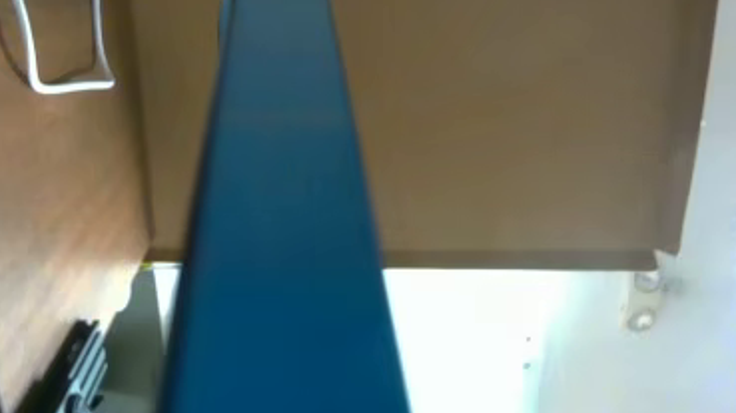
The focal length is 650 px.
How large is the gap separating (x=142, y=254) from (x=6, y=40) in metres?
0.465

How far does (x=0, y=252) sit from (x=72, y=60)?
25.4cm

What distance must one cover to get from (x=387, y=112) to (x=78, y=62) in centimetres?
44.4

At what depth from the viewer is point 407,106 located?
0.946m

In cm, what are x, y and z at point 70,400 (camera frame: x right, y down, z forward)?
(-26.6, 17.4, 55.8)

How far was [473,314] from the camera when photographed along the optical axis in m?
3.145

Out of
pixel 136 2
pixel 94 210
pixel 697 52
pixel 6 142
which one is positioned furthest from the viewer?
pixel 697 52

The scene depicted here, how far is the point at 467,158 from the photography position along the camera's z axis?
0.981 metres

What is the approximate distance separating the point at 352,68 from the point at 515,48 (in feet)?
0.753

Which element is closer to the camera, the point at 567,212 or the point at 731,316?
the point at 567,212

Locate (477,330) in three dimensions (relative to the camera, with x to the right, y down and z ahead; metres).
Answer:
(0.505, 0.580, 3.179)

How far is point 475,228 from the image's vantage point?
3.355 feet

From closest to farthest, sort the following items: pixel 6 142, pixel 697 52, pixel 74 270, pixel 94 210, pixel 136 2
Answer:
pixel 6 142, pixel 74 270, pixel 94 210, pixel 136 2, pixel 697 52

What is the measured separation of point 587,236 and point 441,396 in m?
2.413

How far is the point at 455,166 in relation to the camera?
98.5cm

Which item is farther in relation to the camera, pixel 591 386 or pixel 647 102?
pixel 591 386

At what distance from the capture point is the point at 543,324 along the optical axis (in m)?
3.202

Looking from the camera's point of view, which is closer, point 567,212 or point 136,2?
point 136,2

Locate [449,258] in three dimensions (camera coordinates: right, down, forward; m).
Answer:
(0.123, 0.079, 1.034)

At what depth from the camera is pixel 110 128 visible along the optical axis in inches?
30.35

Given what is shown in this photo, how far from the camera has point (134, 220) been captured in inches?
34.58

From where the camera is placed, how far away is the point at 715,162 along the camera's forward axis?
2.925 metres

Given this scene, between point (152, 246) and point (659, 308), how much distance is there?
2.812 m
